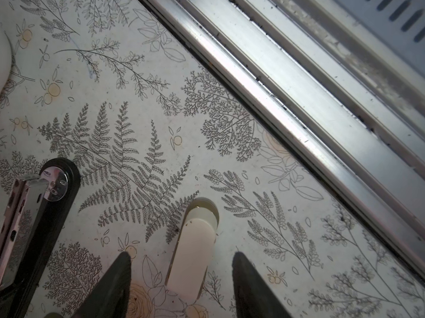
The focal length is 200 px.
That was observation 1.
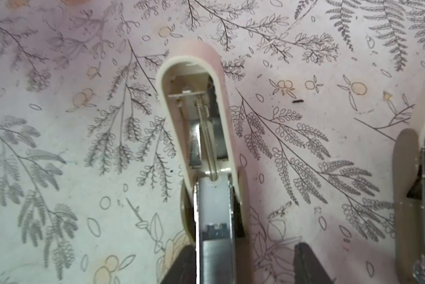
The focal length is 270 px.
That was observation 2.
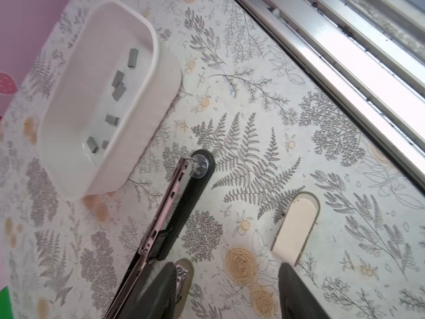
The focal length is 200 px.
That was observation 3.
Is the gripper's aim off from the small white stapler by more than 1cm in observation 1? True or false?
True
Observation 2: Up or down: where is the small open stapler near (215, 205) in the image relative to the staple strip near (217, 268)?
Up
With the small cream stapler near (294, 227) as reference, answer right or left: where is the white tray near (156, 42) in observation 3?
Left
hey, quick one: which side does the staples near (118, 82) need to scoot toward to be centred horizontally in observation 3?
Right
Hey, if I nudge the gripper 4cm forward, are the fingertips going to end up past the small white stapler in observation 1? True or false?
True
